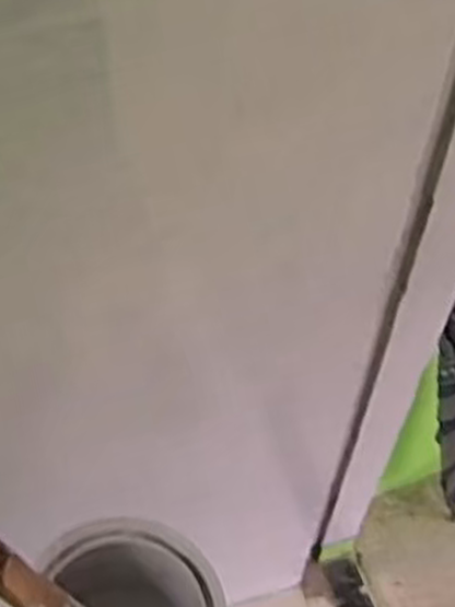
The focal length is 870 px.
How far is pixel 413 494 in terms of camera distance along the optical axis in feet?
5.57

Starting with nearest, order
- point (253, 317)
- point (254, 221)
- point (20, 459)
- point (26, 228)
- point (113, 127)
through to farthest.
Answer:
point (113, 127)
point (26, 228)
point (254, 221)
point (253, 317)
point (20, 459)

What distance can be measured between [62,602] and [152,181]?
252 mm

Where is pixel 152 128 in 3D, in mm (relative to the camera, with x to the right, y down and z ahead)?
(-44, -101, 498)

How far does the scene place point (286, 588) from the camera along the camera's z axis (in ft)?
5.11

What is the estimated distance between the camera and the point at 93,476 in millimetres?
915

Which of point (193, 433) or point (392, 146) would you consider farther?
point (193, 433)

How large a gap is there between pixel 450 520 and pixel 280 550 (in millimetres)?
333

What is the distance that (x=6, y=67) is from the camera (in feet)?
1.42

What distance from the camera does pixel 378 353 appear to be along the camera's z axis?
0.94 metres

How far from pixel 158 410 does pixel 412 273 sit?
11.74 inches

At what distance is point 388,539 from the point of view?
1.66 m

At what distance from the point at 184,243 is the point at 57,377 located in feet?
0.97

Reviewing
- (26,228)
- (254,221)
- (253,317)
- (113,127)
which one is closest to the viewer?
(113,127)

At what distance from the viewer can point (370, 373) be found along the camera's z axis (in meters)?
1.00

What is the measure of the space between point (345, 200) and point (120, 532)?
28.4cm

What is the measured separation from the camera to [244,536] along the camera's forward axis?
5.022 feet

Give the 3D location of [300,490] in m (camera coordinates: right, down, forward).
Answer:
(0.118, 0.308, 1.484)

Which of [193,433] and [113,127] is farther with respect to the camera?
[193,433]

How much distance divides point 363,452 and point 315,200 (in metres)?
0.62

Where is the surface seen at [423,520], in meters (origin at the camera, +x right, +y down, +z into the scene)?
(0.358, 0.397, 1.677)

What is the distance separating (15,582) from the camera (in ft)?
1.41

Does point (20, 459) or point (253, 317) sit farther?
point (20, 459)
